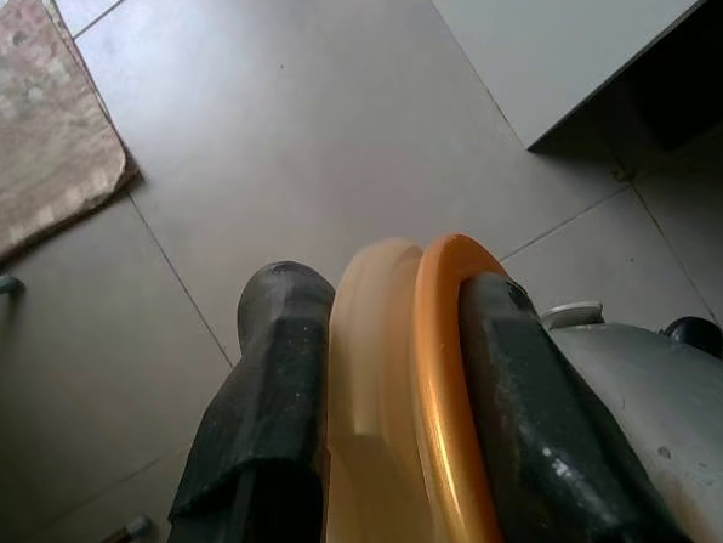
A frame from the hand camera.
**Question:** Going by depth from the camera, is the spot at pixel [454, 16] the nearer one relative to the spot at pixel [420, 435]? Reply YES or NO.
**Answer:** NO

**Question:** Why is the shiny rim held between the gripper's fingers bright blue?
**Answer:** It isn't blue; it's orange.

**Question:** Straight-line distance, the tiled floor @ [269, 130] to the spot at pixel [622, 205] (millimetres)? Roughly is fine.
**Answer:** 480

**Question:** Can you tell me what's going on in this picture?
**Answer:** Two dark gripper fingers are holding a rounded object with a shiny orange rim and a cream-coloured side above a grey tiled floor, with part of a patterned mat at the upper left and a pale cabinet-like object at the upper right.

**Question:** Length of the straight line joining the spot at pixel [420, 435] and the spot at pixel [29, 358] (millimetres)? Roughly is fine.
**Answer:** 903

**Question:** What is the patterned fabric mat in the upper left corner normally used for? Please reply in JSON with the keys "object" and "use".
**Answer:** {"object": "mat", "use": "covering part of a floor for standing on or wiping feet"}

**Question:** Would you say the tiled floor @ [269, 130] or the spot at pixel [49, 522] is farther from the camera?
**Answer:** spot at pixel [49, 522]

